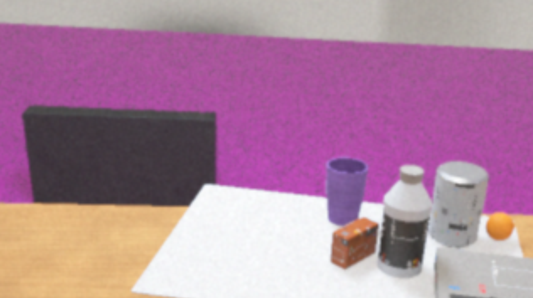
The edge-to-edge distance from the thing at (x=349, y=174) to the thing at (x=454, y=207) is 4.0 inches.
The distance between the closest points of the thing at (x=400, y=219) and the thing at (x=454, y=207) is 2.4 inches.
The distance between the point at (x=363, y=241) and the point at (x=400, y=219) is 3.1 inches.
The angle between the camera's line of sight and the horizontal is 22 deg.
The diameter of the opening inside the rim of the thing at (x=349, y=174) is 2.3 inches.
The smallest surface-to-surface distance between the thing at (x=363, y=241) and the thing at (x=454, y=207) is 3.8 inches.
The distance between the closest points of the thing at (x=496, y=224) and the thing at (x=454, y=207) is 0.4 inches.
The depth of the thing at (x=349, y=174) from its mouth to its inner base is 3.5 inches.
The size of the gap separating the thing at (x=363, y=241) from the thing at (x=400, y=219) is 0.5 inches.
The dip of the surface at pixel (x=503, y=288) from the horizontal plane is 0 deg.
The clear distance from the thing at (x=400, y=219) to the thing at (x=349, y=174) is 3.5 inches.
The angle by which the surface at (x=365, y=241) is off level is 89 deg.
